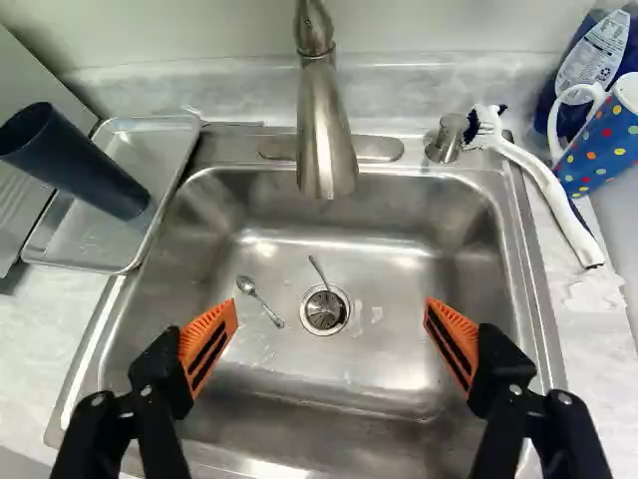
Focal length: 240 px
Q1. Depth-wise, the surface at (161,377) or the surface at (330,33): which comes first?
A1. surface at (161,377)

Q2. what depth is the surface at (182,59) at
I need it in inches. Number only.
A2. 16

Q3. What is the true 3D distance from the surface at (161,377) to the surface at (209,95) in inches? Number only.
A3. 20

